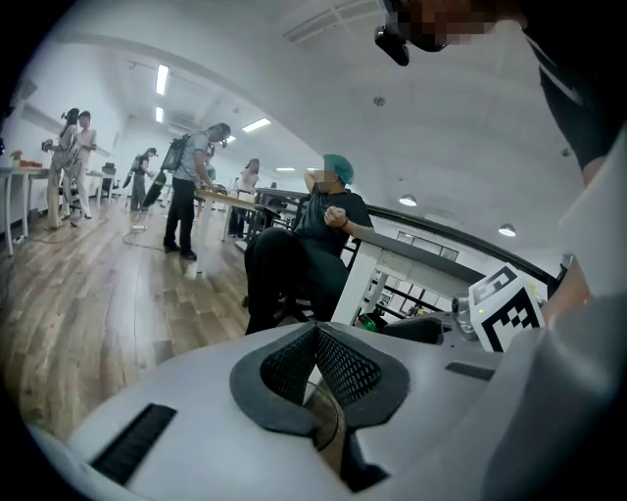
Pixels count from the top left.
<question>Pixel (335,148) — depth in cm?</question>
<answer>294 centimetres</answer>
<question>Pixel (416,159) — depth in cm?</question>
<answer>334 centimetres</answer>
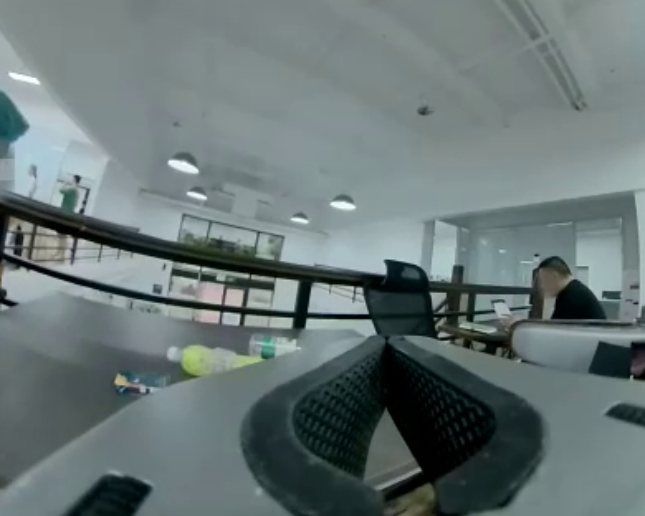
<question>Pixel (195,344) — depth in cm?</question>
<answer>72 centimetres</answer>
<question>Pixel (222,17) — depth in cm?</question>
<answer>227 centimetres</answer>
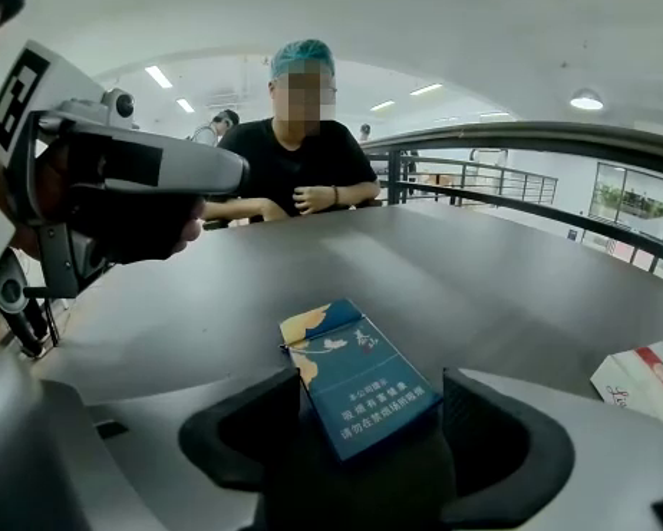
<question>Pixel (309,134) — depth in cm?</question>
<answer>66 centimetres</answer>
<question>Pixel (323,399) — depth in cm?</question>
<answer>10 centimetres</answer>
